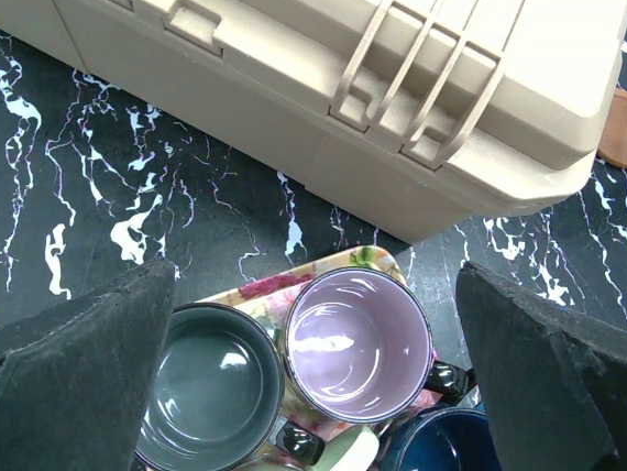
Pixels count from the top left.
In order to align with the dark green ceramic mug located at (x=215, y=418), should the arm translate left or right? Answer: left
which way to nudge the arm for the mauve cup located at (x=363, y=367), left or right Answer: right
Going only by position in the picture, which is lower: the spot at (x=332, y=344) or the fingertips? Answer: the spot at (x=332, y=344)
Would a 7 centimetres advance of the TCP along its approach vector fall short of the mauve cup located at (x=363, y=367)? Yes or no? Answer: no
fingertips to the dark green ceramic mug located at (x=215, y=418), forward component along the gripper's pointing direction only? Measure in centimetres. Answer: around 1.4 centimetres
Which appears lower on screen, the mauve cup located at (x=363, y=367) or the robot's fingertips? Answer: the mauve cup located at (x=363, y=367)
